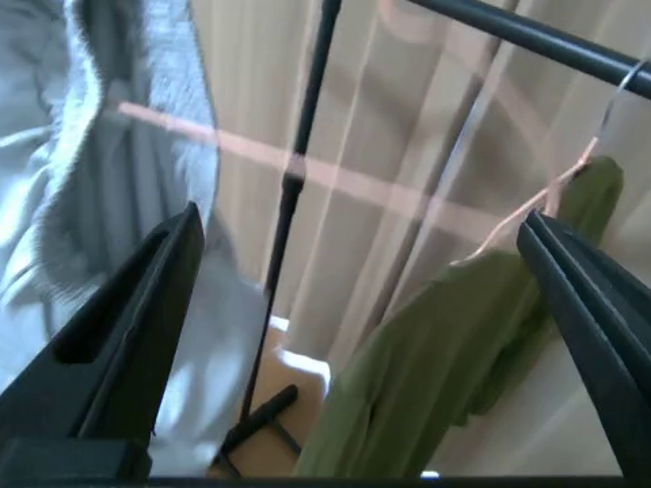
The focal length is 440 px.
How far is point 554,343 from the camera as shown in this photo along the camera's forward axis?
2.198 feet

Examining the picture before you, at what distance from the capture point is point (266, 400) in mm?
1111

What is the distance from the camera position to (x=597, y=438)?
704 mm

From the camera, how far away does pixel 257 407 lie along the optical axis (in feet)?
3.599

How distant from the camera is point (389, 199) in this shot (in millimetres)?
757

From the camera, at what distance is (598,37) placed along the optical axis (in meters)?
0.470

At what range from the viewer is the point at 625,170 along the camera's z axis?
0.508 metres

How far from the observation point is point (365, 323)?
0.952 meters
